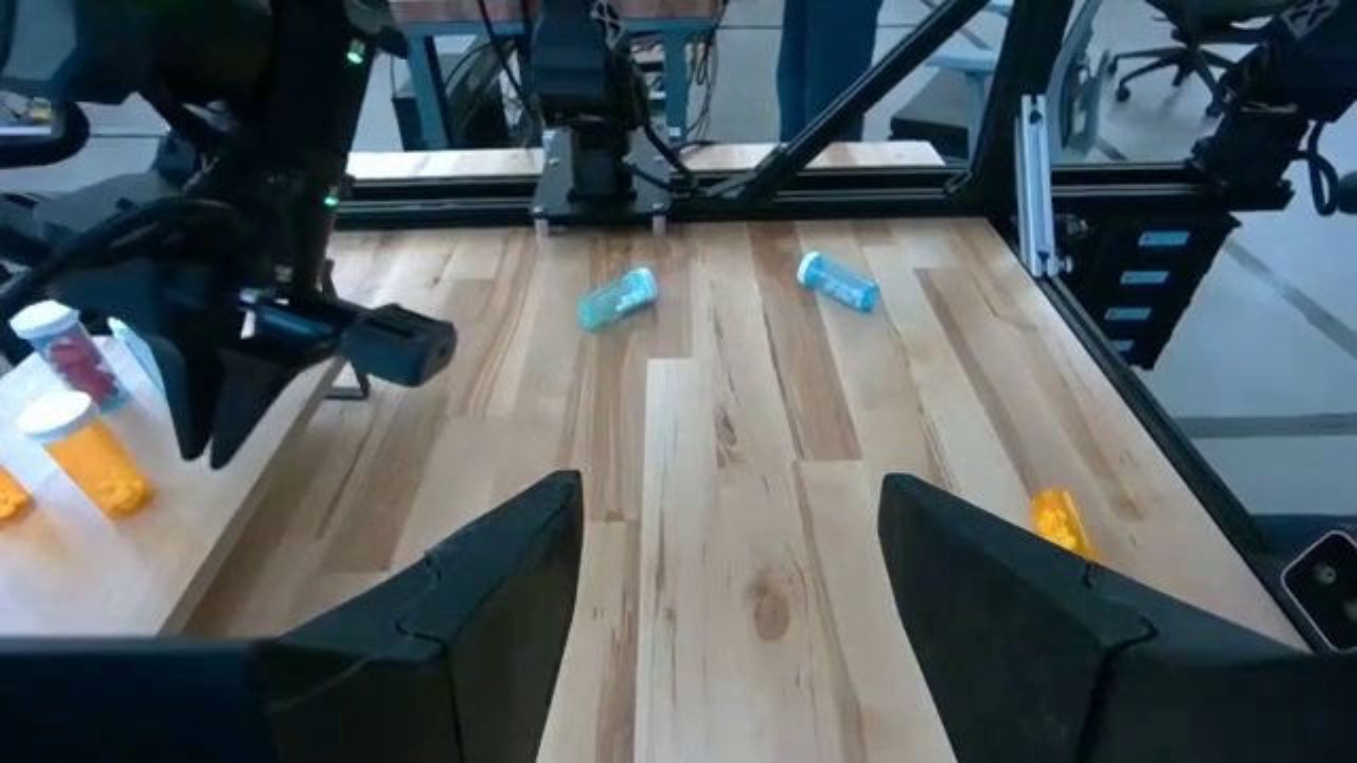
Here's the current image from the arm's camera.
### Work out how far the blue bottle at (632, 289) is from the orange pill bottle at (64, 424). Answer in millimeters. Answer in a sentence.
The distance from the blue bottle at (632, 289) to the orange pill bottle at (64, 424) is 335 millimetres.

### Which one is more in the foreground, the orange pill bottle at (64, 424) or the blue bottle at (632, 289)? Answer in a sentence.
The orange pill bottle at (64, 424) and the blue bottle at (632, 289) differ in depth, and the closer of them is the orange pill bottle.

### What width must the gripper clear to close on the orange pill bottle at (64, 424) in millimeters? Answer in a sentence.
For the orange pill bottle at (64, 424), the width is 27 millimetres.

